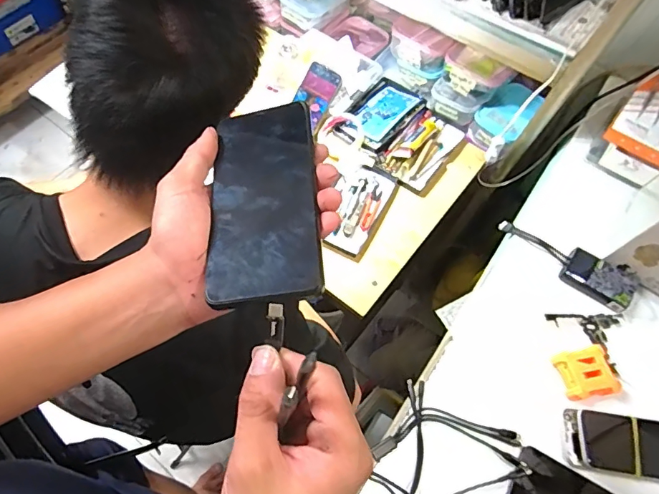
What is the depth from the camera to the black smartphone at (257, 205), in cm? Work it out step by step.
Edges: (255, 111), (268, 302)
Actual span across the line of sight: about 13.0 cm
Apparent span = sqrt((268 - 255)^2 + (302 - 111)^2) = 191 px
Focal length: about 460 px
Distance = focal length * actual span / apparent span = 460 * 13.0 / 191 = 31.3 cm
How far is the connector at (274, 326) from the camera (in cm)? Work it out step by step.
Edges: (276, 303), (276, 350)
Actual span across the line of sight: about 2.8 cm
Apparent span = 350 - 303 = 47 px
Distance = focal length * actual span / apparent span = 460 * 2.8 / 47 = 27.4 cm
